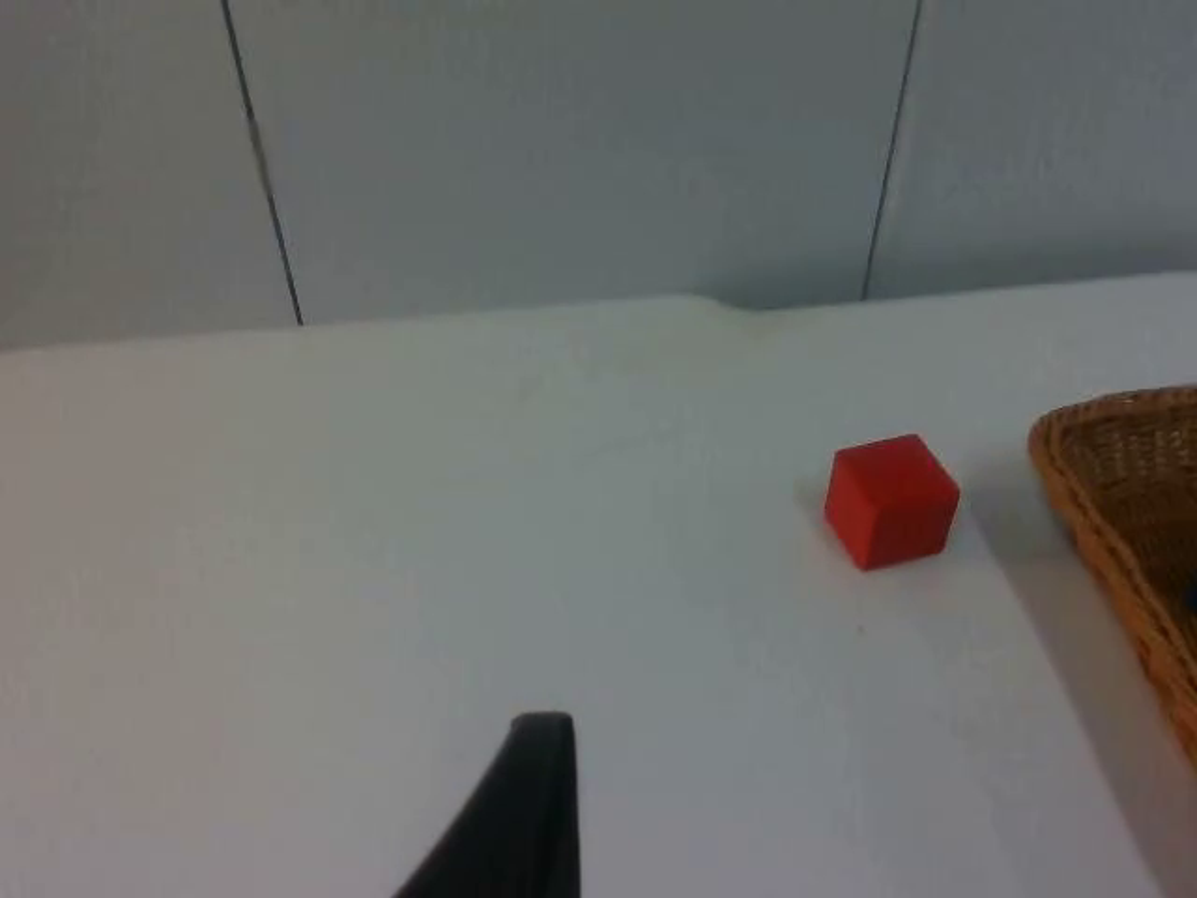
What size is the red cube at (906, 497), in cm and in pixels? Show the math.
Actual size: about 7.5 cm
Edges: (825, 518), (959, 484)
Size in the image = sqrt((959 - 825)^2 + (518 - 484)^2) = 138 px
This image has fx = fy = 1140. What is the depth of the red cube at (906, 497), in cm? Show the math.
Distance = focal length * actual size / size in the image = 1140 * 7.5 / 138 = 62.0 cm
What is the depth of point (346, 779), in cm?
52.0
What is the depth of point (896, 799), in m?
0.52
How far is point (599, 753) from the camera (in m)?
0.53
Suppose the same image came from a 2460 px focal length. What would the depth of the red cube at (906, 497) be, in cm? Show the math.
Distance = focal length * actual size / size in the image = 2460 * 7.5 / 138 = 133.7 cm
